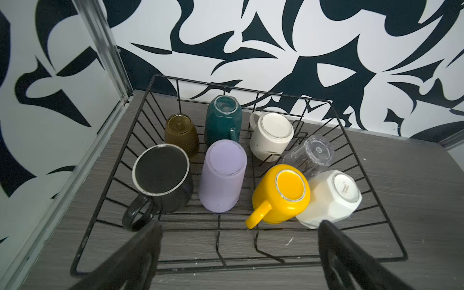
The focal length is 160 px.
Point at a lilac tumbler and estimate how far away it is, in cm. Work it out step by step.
Position in the image: (223, 172)
Opposite edges: (202, 171), (242, 180)
Apparent span = √((242 - 202)² + (180 - 171)²) = 41 px
True span ≈ 6.2 cm
Distance = focal length × true span / apparent span = 160 × 6.2 / 41 = 24.2 cm
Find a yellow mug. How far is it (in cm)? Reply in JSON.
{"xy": [281, 194], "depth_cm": 24.4}
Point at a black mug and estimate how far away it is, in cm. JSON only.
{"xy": [162, 176], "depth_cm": 23.7}
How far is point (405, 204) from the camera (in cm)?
44.6
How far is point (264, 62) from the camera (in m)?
0.446
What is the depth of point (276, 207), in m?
0.244
